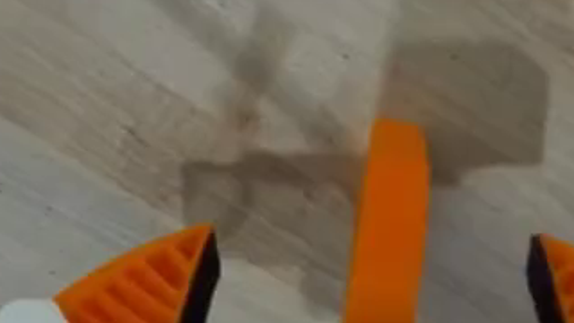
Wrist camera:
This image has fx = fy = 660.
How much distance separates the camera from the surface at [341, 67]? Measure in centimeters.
24.0 centimetres
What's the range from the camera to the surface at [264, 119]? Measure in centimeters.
25.0 centimetres
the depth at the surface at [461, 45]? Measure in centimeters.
23.2 centimetres
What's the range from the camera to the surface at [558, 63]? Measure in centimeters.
23.0 centimetres
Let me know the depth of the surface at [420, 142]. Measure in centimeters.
22.3 centimetres
